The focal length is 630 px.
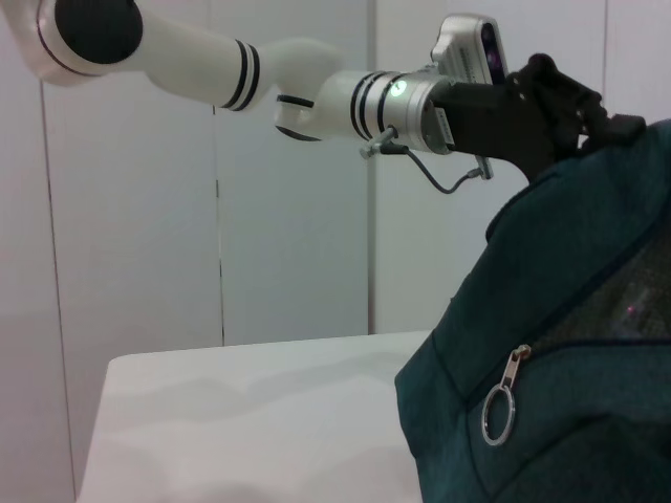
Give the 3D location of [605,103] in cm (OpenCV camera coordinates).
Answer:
(30.6, -17.5, 74.6)

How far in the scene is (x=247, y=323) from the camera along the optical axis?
1.535 metres

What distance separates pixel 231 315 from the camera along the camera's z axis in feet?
4.991

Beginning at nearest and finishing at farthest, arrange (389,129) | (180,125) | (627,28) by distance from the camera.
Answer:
(389,129) < (627,28) < (180,125)

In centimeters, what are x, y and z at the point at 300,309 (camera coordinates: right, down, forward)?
(-10.4, 13.8, 155.6)

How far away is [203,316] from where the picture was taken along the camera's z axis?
1.508m

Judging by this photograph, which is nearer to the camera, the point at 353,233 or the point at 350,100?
the point at 350,100

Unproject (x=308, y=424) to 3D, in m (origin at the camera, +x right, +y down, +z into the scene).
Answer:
(-0.031, 0.159, 0.588)

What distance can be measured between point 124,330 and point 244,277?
0.979ft

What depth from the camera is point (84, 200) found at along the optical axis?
55.35 inches

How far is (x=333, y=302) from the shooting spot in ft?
5.142

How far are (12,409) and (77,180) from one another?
0.535 meters

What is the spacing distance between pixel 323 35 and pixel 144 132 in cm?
45.9

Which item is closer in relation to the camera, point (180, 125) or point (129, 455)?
point (129, 455)

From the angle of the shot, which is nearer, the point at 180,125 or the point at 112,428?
the point at 112,428

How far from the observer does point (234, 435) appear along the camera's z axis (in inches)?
22.04

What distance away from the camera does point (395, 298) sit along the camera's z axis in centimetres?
140.9

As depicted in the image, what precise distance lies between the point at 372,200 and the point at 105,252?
0.621 metres

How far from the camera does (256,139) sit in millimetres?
1460

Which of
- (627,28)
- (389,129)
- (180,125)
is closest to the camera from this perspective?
(389,129)

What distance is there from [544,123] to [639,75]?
1.208ft

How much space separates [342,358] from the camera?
79.0 centimetres

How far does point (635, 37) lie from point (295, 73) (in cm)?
39.3
